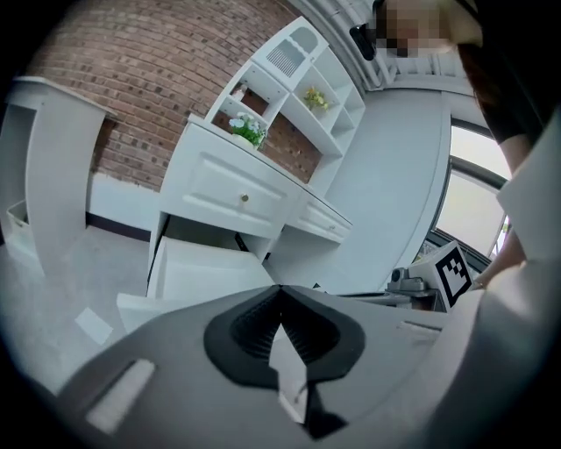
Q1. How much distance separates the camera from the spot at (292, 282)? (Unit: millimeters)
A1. 1113

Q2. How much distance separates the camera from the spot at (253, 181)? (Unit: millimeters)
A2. 355

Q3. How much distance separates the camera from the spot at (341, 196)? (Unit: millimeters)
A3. 1352

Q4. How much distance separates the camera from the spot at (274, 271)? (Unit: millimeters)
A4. 1294

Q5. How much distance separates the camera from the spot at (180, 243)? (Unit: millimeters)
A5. 346

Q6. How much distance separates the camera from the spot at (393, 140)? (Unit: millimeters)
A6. 1017

